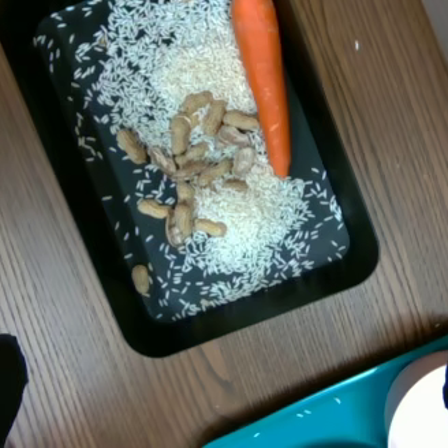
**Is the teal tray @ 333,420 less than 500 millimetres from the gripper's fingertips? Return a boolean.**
true

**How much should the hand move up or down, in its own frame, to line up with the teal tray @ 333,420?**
down by 234 millimetres

